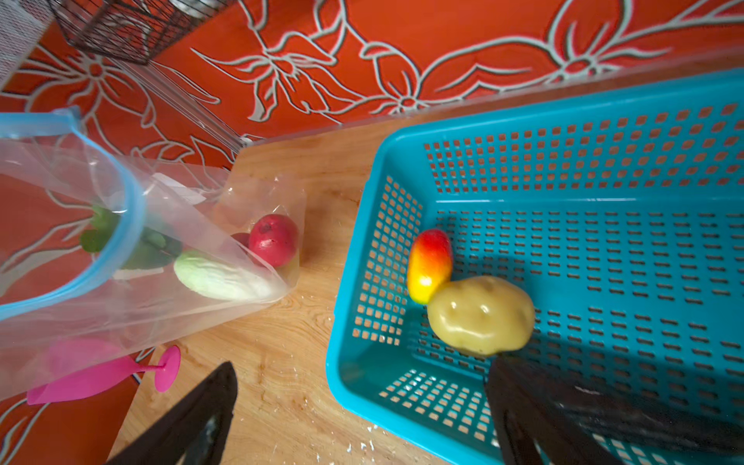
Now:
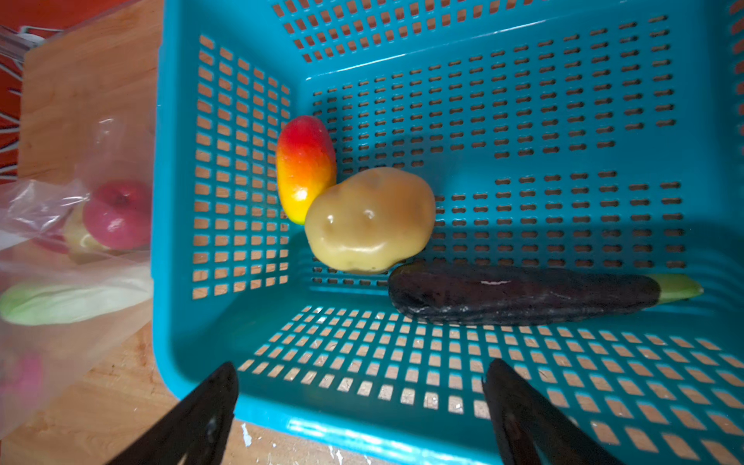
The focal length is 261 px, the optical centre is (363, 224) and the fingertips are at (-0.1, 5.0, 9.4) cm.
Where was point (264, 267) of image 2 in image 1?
[388, 328]
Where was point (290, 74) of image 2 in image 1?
[424, 197]
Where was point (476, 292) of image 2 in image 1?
[571, 394]
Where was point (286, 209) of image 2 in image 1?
[411, 289]
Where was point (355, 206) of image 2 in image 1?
[474, 301]
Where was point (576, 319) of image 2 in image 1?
[671, 448]
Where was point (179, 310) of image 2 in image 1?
[346, 340]
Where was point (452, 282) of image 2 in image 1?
[549, 380]
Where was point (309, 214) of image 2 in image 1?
[434, 297]
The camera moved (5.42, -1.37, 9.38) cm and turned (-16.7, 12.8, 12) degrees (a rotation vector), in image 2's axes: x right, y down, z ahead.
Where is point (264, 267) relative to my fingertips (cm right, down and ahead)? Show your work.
In image 1: (388, 328)
Lens distortion: small
With the camera's turn undone = (388, 328) rotated by (16.7, -12.8, -12) degrees = (342, 246)
Parallax in x = 342 - 264 = 78 px
Pixels from centre = 342 - 363 = -21 px
Depth = (focal length * move right - pixels from centre * move ahead) / parallax = (261 * 5.42 - (-21) * 9.38) / 78 = (1414.62 - (-196.98)) / 78 = 1611.6 / 78 = 20.7 cm
Right of the camera: about -7.8 cm
Down from the camera: about 3.2 cm
Offset = (right, down, depth) - fingertips = (-7.8, 3.2, 20.7) - (-0.1, 5.0, 9.4) = (-7.7, -1.8, 11.3) cm
Between the fingers? no
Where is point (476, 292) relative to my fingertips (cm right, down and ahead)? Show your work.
In image 1: (571, 394)
Lens distortion: small, but non-square pixels can throw off triangulation
Estimated depth: about 15.8 cm
Right of the camera: about 6.9 cm
Down from the camera: about 3.9 cm
Offset = (right, down, depth) - fingertips = (6.9, 3.9, 15.8) - (-0.1, 5.0, 9.4) = (7.0, -1.1, 6.4) cm
Between the fingers? no
